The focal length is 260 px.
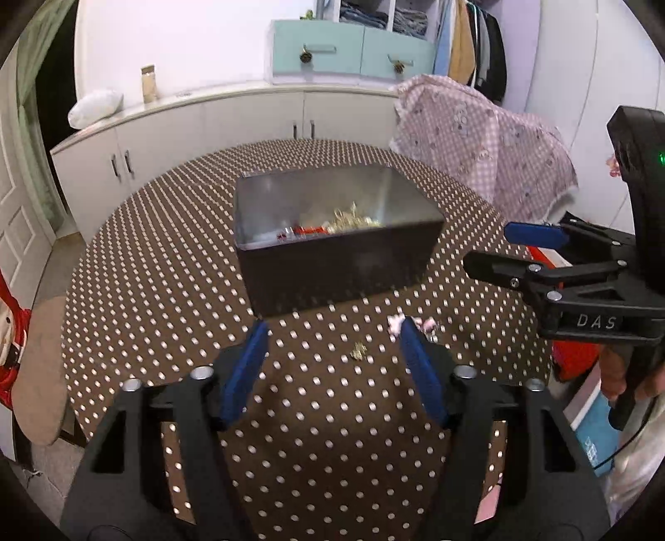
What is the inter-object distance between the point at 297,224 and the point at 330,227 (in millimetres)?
32

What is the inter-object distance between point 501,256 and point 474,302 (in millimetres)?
93

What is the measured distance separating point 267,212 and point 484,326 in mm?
213

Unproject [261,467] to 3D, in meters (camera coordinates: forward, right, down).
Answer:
(0.101, -0.040, 0.114)

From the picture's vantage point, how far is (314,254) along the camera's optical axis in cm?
14.8

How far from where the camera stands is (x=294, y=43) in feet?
2.36

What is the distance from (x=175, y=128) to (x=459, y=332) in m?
1.01

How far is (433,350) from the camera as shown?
8.7cm

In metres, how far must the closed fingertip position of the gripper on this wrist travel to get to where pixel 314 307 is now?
0.06

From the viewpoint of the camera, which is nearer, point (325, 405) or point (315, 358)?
point (325, 405)

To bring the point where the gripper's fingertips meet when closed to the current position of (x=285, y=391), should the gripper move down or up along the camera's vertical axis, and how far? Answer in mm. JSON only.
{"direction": "down", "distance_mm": 46}

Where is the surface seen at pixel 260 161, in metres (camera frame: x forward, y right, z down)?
(0.375, -0.116, -0.151)

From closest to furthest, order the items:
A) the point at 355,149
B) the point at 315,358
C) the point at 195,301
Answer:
the point at 315,358 < the point at 195,301 < the point at 355,149

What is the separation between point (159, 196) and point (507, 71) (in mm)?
1621

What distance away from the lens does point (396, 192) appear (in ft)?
0.74

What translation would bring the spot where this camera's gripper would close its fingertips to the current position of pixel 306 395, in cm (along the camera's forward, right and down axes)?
(0.7, -1.6, 4.8)

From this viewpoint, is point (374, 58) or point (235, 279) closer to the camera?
point (235, 279)

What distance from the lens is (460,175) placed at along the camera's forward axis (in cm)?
79.4

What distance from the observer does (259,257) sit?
0.14 meters

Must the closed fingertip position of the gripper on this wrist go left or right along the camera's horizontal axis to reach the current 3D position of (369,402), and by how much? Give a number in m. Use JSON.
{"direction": "right", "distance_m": 0.022}

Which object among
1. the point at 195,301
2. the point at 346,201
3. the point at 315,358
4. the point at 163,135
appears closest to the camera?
the point at 315,358

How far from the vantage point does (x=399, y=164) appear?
40.5 cm

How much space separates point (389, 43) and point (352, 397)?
1.22 m

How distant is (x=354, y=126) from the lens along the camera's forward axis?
3.120ft

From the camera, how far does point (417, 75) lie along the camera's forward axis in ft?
2.84

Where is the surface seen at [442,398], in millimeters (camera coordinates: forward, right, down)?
(64, 33, 42)

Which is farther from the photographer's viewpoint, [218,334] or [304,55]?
[304,55]
